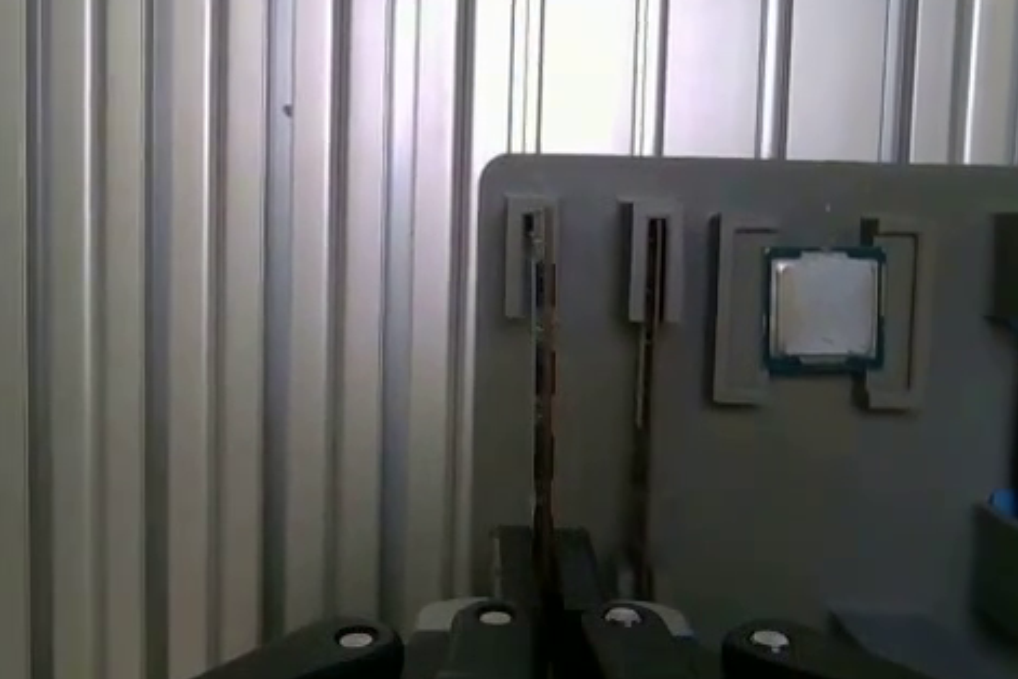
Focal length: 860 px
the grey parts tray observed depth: 26.8 centimeters
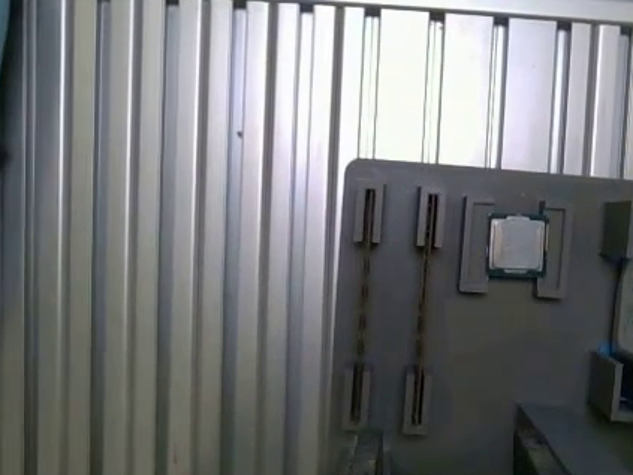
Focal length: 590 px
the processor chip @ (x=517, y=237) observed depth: 34.9 centimeters
